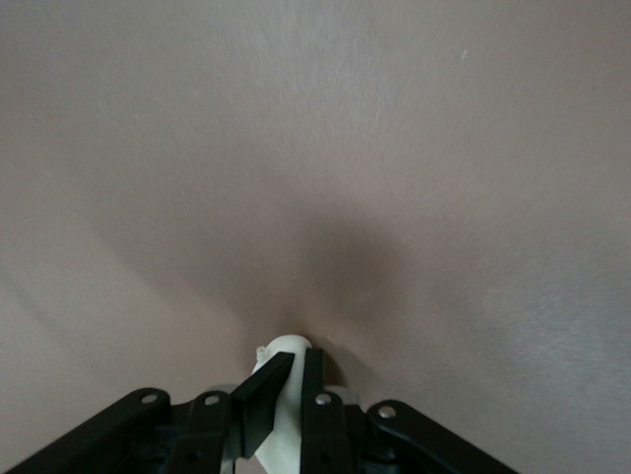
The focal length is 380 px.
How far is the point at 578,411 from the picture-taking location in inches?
5.98

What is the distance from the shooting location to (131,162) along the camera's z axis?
174mm

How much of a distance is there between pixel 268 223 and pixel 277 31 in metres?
0.077

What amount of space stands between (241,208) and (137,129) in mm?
60

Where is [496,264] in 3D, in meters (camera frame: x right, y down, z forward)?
(0.069, 0.009, 0.148)

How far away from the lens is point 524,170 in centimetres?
14.0

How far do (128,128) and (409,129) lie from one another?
0.405 feet

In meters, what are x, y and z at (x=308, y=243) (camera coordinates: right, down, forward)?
(-0.004, 0.001, 0.163)

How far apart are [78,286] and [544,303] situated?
216 mm

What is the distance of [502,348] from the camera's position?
0.504 ft

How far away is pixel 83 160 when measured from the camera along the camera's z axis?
17.9 cm

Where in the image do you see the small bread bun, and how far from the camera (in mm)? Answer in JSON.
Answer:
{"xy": [289, 344], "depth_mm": 161}

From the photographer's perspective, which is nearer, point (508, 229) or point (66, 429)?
point (508, 229)

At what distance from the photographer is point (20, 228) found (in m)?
0.195

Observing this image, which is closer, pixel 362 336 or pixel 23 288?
pixel 362 336

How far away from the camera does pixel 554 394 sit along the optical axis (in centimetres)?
15.3

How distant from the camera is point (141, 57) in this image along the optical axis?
0.164 meters
